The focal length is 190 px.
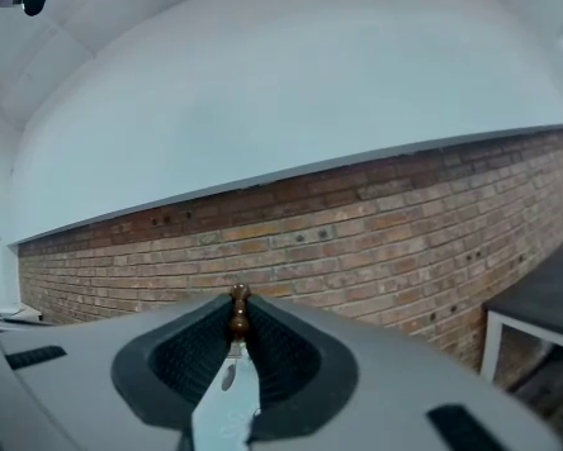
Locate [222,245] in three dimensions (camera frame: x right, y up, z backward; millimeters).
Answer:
(-230, -81, -731)

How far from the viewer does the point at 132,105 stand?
2.208ft

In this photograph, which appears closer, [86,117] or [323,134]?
[323,134]

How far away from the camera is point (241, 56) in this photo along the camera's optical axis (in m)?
0.64

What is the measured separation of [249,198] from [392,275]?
1.990 ft

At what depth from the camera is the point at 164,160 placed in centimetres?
63.0

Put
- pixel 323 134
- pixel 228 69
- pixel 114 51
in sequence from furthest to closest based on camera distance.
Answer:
pixel 114 51 > pixel 228 69 > pixel 323 134

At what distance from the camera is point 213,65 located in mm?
650

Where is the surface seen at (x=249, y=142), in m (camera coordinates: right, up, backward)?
(-0.104, 0.284, -0.608)

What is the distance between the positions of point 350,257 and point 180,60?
3.960 ft

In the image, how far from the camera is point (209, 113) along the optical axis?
24.75 inches

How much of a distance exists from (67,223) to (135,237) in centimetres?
47.5

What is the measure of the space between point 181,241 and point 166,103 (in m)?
0.64

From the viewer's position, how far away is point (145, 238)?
0.76m

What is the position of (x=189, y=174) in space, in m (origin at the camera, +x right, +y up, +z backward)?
(-0.328, 0.184, -0.617)

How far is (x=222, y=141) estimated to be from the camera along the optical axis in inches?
24.23

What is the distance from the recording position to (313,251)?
0.70 metres

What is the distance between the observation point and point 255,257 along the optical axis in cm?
71.8

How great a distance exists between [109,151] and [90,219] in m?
0.37

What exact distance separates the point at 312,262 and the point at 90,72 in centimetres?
212.4

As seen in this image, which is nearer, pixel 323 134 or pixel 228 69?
pixel 323 134

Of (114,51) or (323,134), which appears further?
(114,51)

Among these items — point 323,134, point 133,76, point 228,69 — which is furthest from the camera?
point 133,76
